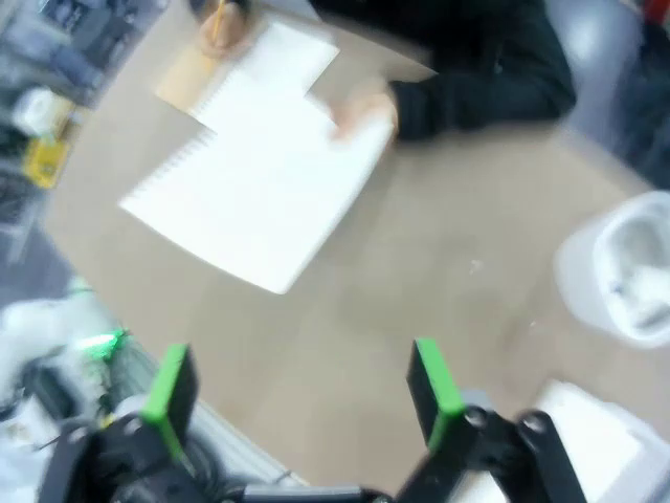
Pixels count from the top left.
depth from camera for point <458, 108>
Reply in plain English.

It's 40.5 centimetres away.

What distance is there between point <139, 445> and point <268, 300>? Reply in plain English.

Approximately 42.2 centimetres.

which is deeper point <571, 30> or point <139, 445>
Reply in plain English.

Point <571, 30> is more distant.

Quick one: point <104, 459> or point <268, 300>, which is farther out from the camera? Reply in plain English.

Farther: point <268, 300>

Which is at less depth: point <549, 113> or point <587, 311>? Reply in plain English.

Closer: point <587, 311>

